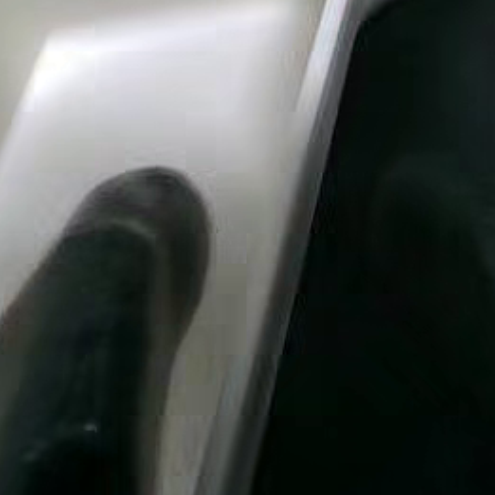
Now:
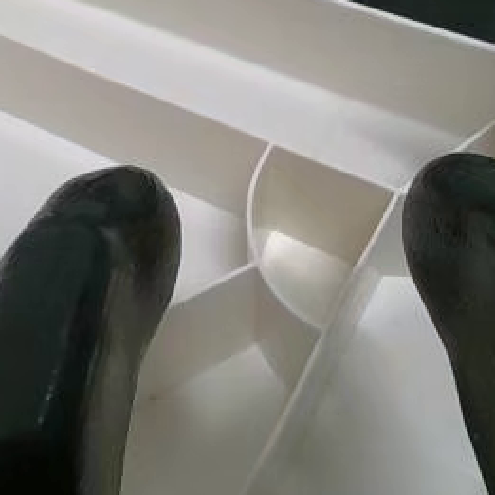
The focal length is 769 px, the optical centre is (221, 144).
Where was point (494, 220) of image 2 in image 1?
on the gripper
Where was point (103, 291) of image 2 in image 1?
on the gripper
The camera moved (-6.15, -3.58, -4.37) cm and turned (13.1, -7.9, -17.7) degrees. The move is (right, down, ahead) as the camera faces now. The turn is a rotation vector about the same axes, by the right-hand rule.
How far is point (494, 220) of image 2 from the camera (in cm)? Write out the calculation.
In image 1: it moves with the camera, so can't triangulate
Estimated depth ≈ 7.9 cm
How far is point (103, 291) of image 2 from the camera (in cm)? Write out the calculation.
In image 1: it moves with the camera, so can't triangulate
Estimated depth ≈ 6.9 cm
